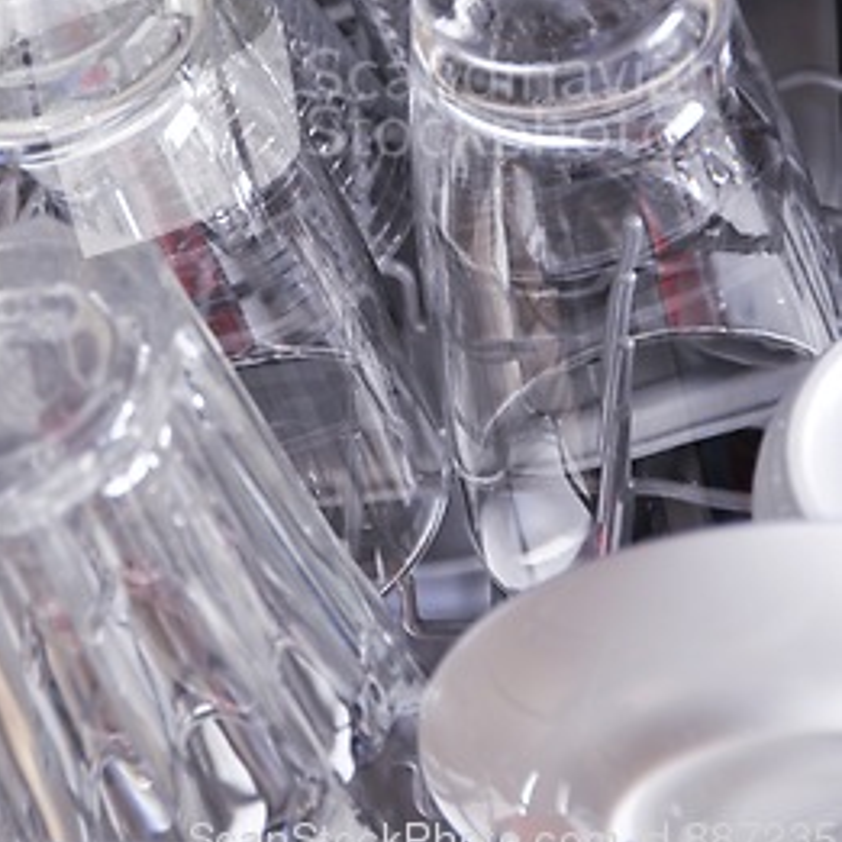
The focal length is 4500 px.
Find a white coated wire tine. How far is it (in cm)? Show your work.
Position in the image: (617, 398)
Edges: (608, 553), (630, 217)
Span in the image = sqrt((630 - 608)^2 + (553 - 217)^2) = 337 px
True span ≈ 5.0 cm
Distance from the camera = focal length * true span / span in the image = 4500 * 5.0 / 337 = 66.8 cm
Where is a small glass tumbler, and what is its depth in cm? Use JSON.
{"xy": [166, 162], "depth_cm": 63.9}
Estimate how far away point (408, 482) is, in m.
0.676
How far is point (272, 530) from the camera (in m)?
0.607
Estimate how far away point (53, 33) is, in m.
0.637
